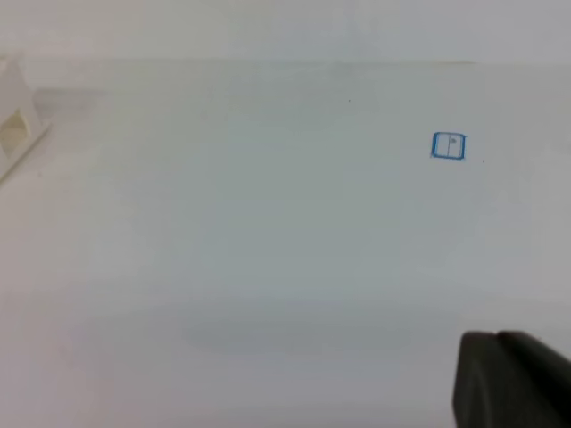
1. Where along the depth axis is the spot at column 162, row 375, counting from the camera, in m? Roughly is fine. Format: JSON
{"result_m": 0.27}
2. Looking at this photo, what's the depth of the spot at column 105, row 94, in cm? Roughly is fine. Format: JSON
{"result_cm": 49}
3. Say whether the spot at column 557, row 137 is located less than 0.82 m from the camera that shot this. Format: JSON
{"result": true}
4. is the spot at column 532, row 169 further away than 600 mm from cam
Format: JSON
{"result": false}
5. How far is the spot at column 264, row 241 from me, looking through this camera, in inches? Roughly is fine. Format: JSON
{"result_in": 14}
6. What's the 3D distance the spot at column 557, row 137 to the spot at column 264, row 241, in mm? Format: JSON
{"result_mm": 280}
